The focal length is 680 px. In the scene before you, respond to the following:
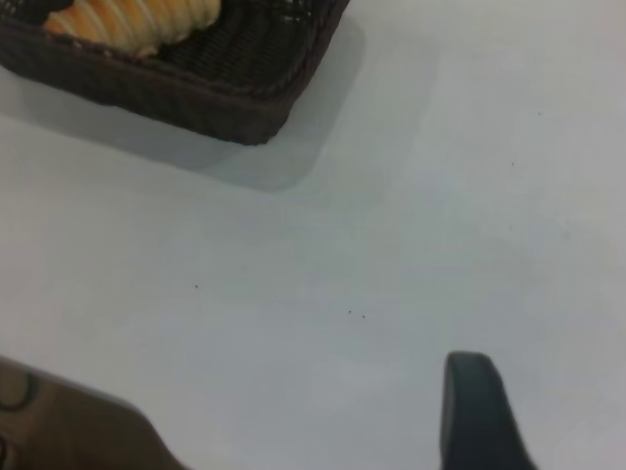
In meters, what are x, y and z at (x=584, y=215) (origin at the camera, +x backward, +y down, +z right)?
(-0.509, -0.014, 0.202)

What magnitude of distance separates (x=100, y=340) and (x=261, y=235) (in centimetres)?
13.0

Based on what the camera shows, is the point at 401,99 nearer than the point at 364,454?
No

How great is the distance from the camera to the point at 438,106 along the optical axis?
56.1 cm

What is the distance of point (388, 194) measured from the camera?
51.5 cm

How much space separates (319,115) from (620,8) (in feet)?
1.001

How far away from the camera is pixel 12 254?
0.482m

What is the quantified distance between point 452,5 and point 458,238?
24.6 cm

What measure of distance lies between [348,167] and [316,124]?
0.048 metres

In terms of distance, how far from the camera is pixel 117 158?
0.526 meters

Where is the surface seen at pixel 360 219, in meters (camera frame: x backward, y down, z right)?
(-0.503, -0.012, 0.035)

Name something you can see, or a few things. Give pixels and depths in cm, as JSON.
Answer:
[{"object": "bread", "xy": [137, 6], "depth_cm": 51.4}]

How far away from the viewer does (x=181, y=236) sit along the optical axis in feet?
1.615

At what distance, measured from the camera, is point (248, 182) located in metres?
0.518

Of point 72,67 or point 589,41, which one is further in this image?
point 589,41

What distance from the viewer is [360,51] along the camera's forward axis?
0.590 metres

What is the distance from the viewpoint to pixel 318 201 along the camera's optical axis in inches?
20.09

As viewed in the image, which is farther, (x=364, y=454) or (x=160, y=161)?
(x=160, y=161)
